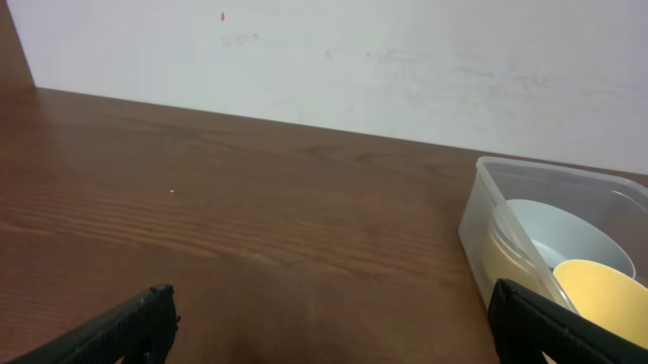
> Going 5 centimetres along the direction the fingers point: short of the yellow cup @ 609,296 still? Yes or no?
Yes.
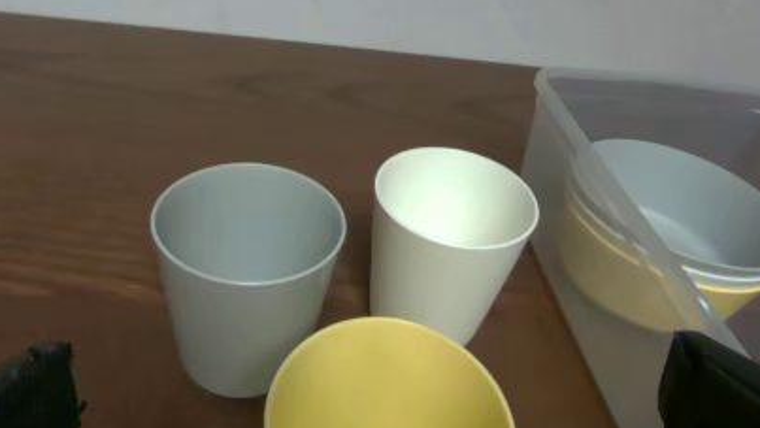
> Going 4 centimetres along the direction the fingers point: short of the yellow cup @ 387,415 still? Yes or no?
Yes.
